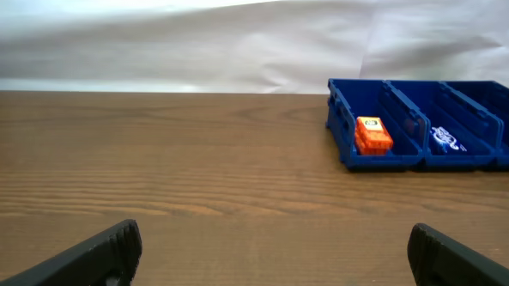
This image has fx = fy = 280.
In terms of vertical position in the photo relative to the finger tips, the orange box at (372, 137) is further up.
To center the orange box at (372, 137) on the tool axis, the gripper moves 12.7cm to the right and 9.9cm down.
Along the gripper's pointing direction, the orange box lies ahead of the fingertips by 28.4cm.
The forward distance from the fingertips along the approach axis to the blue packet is 28.9cm.
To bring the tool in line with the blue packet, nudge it right.
